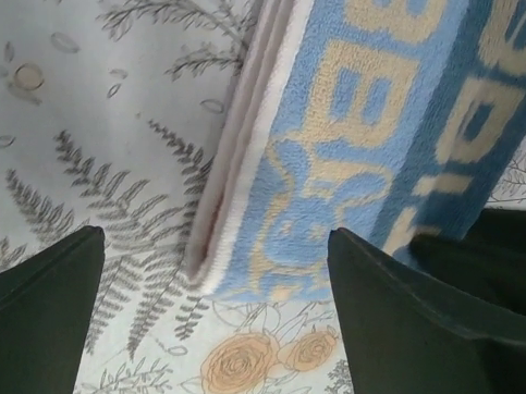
how far left-right is the towel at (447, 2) relative to the hand
right by 0.079 metres
Measured only along the gripper's pointing direction, how far away from the fingertips is the towel?
around 0.066 metres
